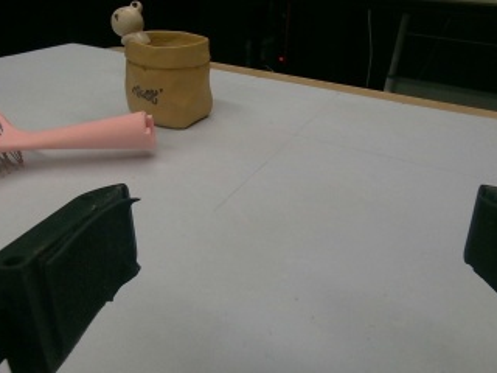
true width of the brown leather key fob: brown leather key fob not visible
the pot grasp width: 7.6 centimeters
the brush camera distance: 25.4 centimeters
